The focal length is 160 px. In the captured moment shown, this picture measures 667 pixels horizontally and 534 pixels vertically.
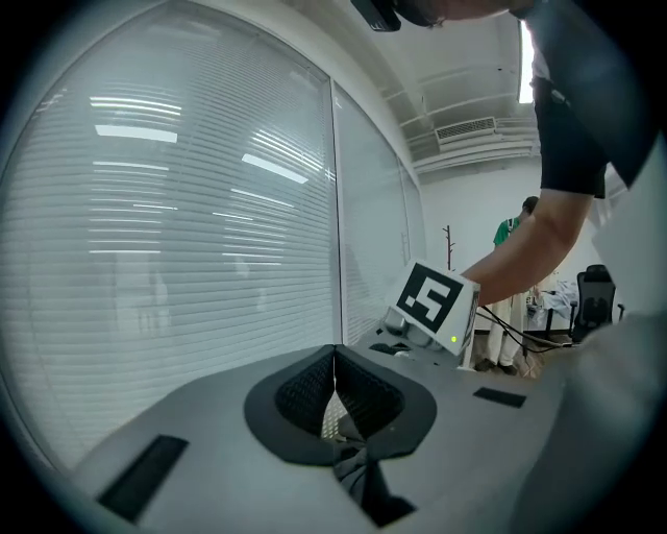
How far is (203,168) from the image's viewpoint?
28.0 cm

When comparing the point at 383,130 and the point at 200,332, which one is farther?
the point at 383,130

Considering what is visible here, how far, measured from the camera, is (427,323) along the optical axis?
13.6 cm

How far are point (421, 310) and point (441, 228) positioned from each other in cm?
261.9

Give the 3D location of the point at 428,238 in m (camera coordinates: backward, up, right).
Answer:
(-2.209, 0.466, 1.497)

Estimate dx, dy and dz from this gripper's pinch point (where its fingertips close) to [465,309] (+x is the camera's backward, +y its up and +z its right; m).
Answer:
(-0.001, 0.017, 0.108)

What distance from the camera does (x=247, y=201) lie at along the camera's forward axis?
0.37m

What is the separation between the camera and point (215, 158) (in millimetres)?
296

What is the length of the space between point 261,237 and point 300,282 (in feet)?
0.61

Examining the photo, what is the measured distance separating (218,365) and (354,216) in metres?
0.76

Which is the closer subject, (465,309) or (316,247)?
(465,309)

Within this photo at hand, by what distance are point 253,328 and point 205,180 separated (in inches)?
15.44

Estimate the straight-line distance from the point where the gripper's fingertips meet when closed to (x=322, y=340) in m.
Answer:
0.50

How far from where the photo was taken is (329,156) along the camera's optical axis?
613 mm

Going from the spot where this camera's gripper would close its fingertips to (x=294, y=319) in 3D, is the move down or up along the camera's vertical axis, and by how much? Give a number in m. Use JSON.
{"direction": "down", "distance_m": 0.110}

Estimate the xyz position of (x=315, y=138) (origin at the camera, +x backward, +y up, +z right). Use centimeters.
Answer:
(-55.6, 55.5, -7.5)

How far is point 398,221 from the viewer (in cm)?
124.0

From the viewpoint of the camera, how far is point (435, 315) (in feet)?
0.43

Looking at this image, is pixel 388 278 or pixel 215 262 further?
pixel 388 278

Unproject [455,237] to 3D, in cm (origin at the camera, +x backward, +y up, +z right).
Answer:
(-200.7, 46.9, 186.6)

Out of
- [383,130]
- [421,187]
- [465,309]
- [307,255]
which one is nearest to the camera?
[465,309]

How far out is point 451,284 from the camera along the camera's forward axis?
0.12 metres

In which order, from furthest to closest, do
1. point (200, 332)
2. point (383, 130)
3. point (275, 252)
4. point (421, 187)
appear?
point (421, 187)
point (383, 130)
point (275, 252)
point (200, 332)

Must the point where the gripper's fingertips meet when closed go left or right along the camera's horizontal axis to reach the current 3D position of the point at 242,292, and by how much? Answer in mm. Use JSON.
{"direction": "left", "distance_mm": 237}

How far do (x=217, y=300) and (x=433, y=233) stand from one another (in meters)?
2.69

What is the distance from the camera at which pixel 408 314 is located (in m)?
0.15

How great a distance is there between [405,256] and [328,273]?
1.00 meters
